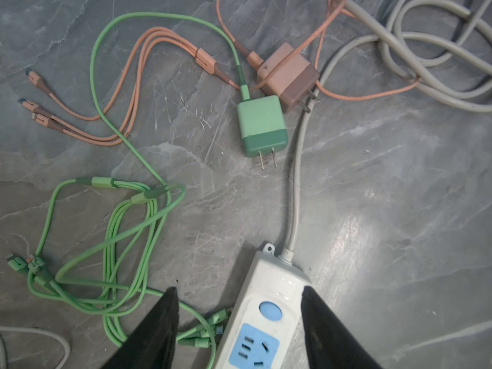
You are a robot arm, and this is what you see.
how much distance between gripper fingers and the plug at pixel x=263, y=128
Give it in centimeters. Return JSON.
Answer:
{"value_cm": 13.6}
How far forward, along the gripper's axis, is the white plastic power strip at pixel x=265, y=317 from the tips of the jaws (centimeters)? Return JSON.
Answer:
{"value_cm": 4.7}
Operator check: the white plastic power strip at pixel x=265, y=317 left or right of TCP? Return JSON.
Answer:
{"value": "right"}
